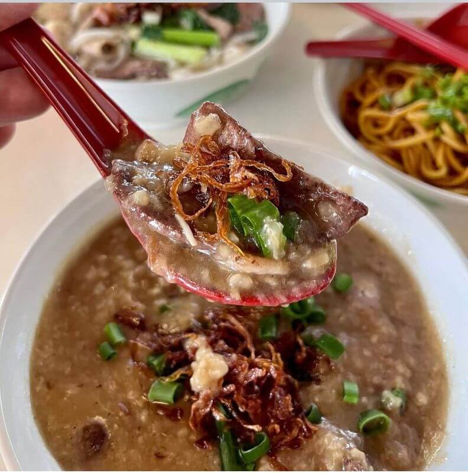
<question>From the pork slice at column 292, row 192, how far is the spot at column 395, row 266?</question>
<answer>Roughly 6.3 cm.</answer>
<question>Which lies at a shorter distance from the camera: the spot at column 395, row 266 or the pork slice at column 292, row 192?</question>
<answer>The pork slice at column 292, row 192.</answer>
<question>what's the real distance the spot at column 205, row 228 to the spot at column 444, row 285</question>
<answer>Roughly 8.5 cm.</answer>
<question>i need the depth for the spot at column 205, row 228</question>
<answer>Roughly 22.0 cm.</answer>
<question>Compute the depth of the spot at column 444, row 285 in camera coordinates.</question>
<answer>Roughly 25.7 cm.</answer>
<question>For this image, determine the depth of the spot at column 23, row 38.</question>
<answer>Roughly 24.7 cm.</answer>
